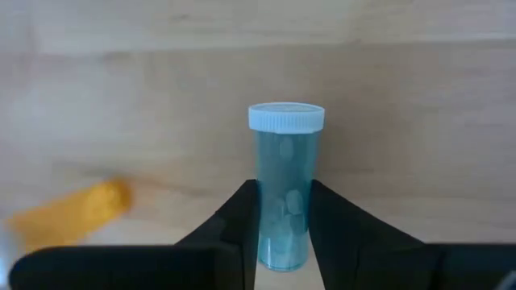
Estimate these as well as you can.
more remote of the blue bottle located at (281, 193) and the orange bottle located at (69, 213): orange bottle
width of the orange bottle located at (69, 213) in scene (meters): 0.02
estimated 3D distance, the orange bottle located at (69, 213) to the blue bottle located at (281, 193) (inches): 4
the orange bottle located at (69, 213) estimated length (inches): 2
